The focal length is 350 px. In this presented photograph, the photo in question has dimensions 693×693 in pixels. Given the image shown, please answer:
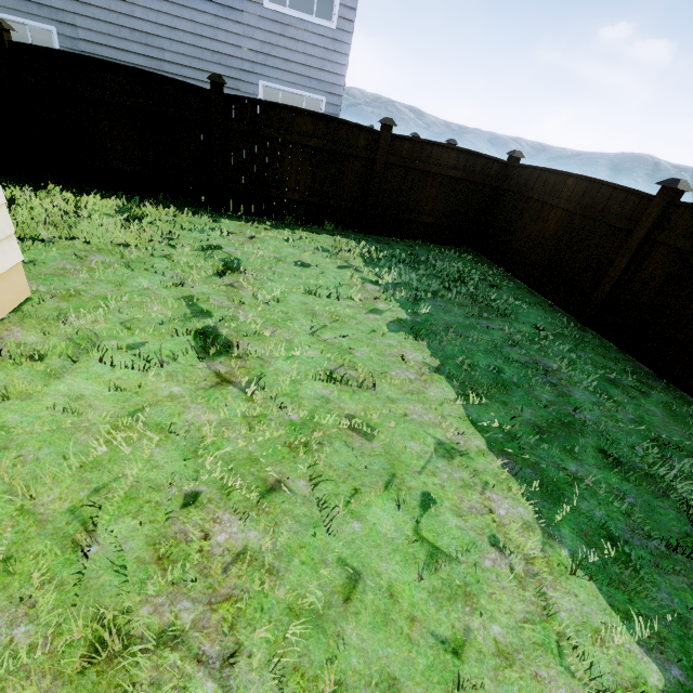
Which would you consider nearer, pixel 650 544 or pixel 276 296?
pixel 650 544

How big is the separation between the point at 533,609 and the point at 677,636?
0.83m

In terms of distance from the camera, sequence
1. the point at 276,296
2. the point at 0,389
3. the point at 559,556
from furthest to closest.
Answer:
the point at 276,296
the point at 0,389
the point at 559,556

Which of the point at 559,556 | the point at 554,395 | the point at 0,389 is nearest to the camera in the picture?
the point at 559,556

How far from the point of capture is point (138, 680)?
4.46 ft

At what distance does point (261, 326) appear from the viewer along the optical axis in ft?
12.2

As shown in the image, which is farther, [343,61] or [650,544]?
[343,61]

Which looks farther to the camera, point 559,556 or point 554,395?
point 554,395

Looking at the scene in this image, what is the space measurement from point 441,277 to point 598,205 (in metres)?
2.69

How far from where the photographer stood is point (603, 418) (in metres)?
3.56

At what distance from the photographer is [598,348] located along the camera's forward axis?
5.09 meters

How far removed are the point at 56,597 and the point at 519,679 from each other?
212 cm

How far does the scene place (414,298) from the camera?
5113mm

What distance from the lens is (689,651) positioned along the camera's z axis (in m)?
1.86

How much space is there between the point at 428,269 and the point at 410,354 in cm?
322

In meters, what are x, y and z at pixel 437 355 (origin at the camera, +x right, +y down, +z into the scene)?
(1.04, 0.11, 3.96)

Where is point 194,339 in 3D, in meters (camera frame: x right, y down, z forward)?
(-1.44, -0.07, 3.29)

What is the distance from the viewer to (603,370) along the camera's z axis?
434 centimetres

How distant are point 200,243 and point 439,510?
5031 millimetres

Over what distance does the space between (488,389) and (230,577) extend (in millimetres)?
2867

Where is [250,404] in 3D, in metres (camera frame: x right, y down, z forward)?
(-0.75, 0.46, 2.73)

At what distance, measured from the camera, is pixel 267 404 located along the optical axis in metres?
2.77

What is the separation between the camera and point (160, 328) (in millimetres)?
3324
